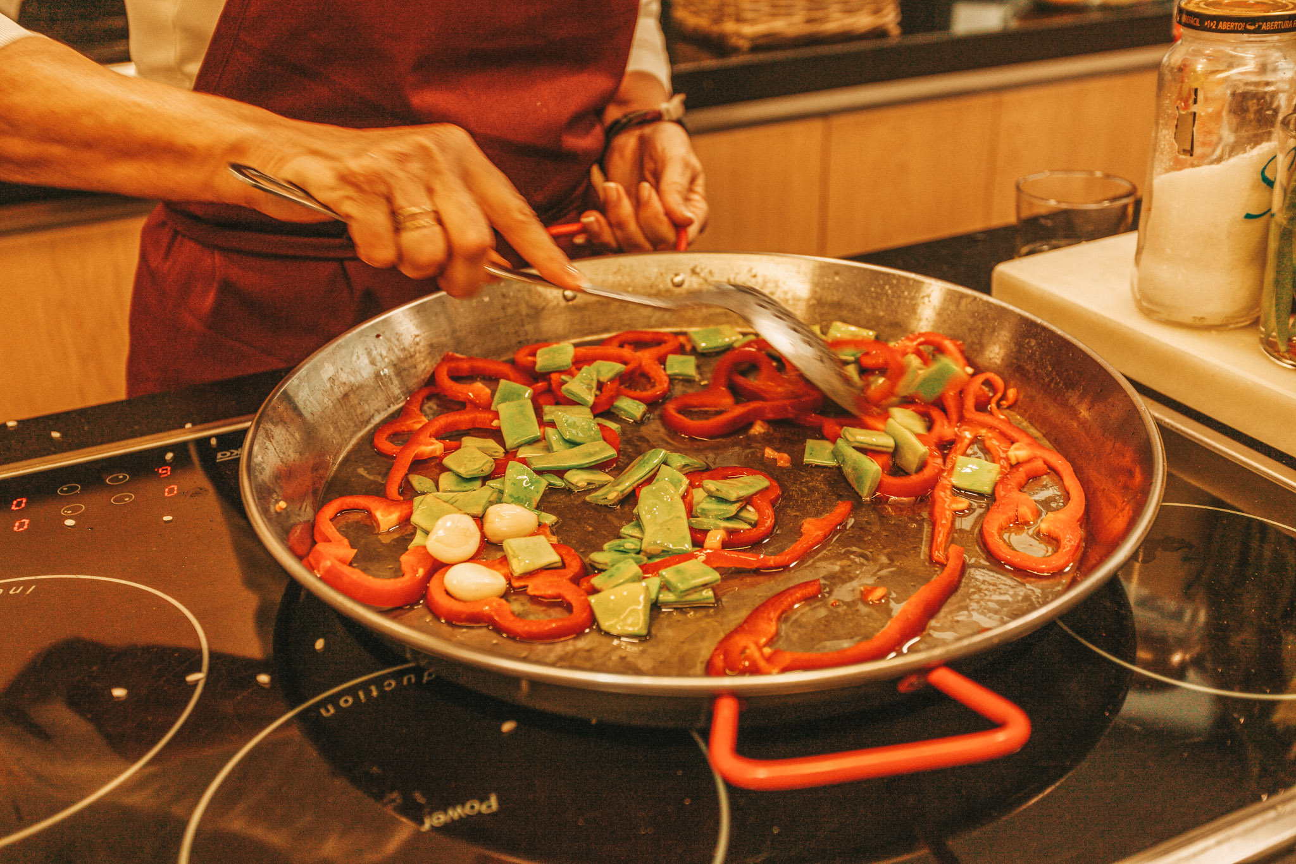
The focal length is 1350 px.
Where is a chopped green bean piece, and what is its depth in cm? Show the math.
Location: (574, 457)
Endpoints: (530, 464), (616, 451)
Size in pixels = √((616 - 530)² + (464 - 451)²) = 87 px
Physical size ≈ 4.2 cm
Distance from the camera = focal length × physical size / size in pixels = 1350 × 4.2 / 87 = 65.2 cm
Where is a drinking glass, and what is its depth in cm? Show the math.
Location: (1071, 209)
Endpoints: (1017, 219), (1137, 194)
Size in pixels = √((1137 - 1017)² + (219 - 194)²) = 123 px
Physical size ≈ 7.5 cm
Distance from the camera = focal length × physical size / size in pixels = 1350 × 7.5 / 123 = 82.3 cm
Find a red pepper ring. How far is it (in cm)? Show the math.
Location: (867, 649)
Endpoints: (707, 662), (955, 590)
Size in pixels = √((955 - 707)² + (662 - 590)²) = 258 px
Physical size ≈ 10.2 cm
Distance from the camera = focal length × physical size / size in pixels = 1350 × 10.2 / 258 = 53.4 cm
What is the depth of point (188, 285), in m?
0.768
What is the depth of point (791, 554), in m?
0.588
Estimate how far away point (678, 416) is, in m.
0.689
